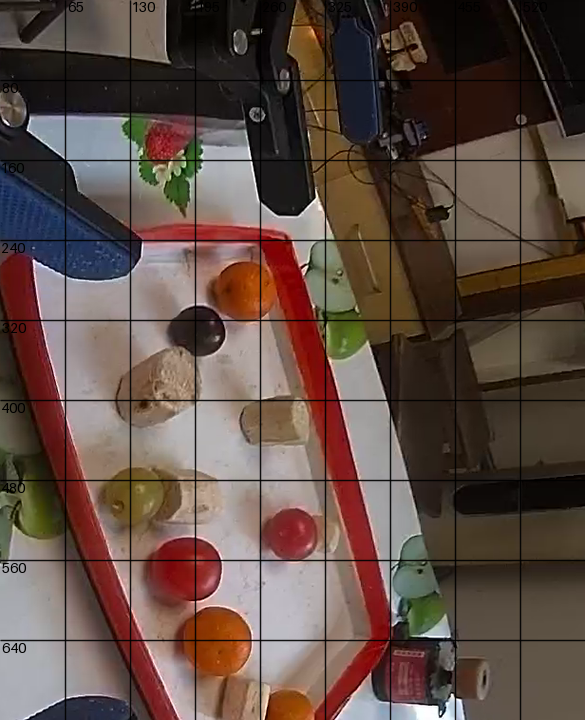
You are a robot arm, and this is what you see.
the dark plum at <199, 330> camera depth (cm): 31
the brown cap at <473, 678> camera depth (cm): 38
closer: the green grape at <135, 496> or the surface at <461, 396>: green grape at <135, 496>
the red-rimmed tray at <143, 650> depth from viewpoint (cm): 22
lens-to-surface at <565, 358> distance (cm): 201
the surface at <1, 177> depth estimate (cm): 8
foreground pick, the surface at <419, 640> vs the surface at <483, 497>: surface at <419, 640>
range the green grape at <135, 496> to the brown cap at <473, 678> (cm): 30
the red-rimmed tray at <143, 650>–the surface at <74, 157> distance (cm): 24
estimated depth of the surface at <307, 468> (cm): 40
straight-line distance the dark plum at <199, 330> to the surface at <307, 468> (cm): 14
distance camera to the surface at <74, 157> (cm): 27
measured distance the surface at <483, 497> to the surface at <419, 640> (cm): 170
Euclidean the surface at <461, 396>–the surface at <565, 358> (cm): 66
